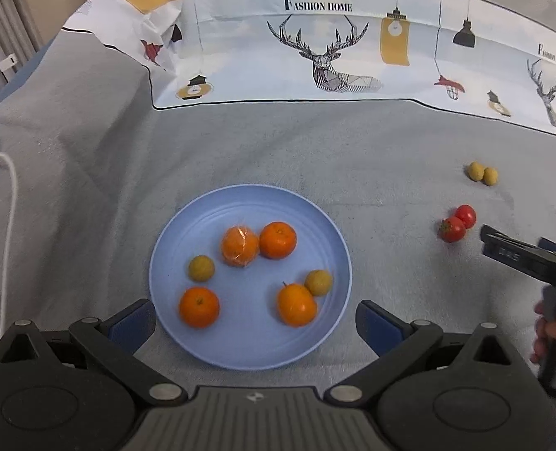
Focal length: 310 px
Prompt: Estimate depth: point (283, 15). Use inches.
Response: 18.7 inches

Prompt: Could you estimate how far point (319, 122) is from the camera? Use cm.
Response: 43.4 centimeters

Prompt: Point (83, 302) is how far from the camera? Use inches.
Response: 10.4 inches

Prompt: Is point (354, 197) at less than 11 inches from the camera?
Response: no

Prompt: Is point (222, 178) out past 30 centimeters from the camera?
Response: yes

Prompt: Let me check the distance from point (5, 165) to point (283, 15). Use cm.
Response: 51.1 centimeters

